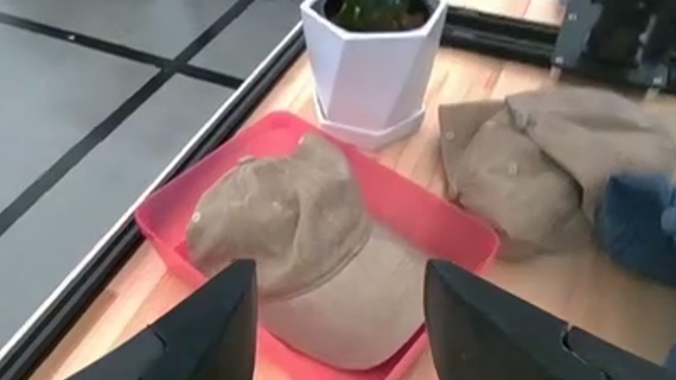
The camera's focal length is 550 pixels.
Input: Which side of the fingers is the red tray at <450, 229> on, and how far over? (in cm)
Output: right: 12.3
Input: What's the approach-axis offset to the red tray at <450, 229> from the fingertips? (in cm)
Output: 33.4
